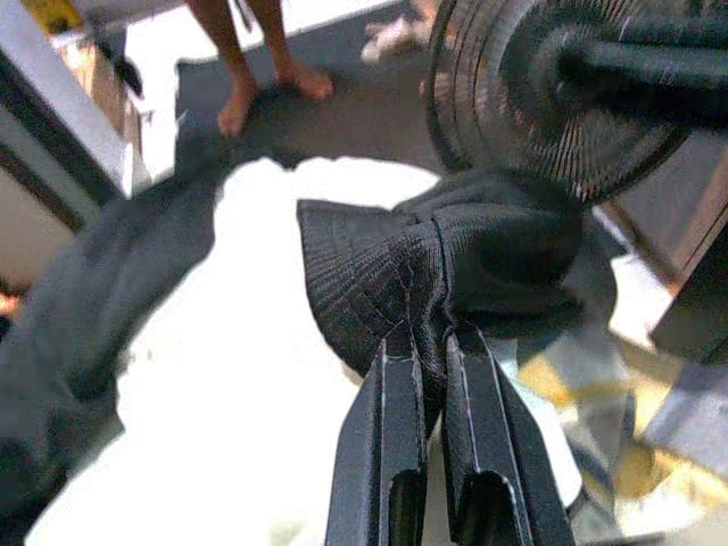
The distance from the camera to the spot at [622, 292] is 87.2 cm.
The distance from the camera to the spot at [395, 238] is 11.3 cm.
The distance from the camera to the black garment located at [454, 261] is 9.6 cm.
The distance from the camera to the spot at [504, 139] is 51.8 cm.
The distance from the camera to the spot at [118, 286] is 22.0 cm.
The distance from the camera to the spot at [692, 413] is 22.5 cm.
